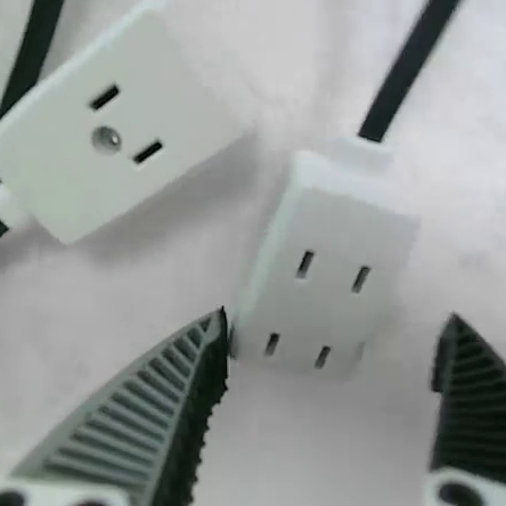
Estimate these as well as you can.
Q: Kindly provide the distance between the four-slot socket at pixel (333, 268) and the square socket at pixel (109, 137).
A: About 0.05 m.
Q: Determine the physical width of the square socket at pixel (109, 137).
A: About 0.03 m.
